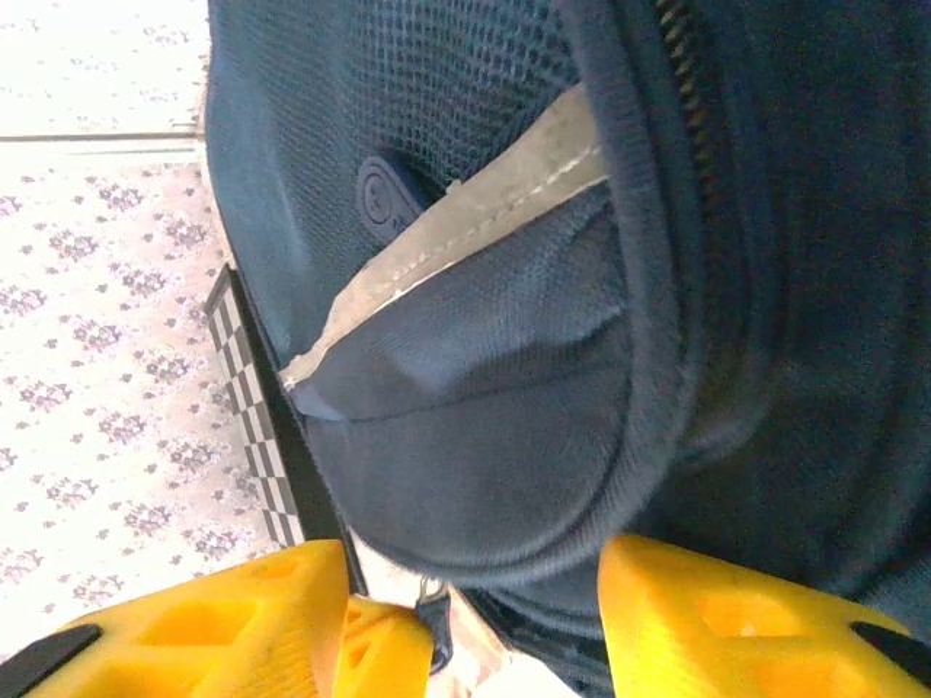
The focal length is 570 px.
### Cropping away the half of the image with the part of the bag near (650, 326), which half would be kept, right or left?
left

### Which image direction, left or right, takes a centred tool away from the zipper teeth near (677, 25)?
left

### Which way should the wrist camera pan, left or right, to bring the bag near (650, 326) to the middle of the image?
right

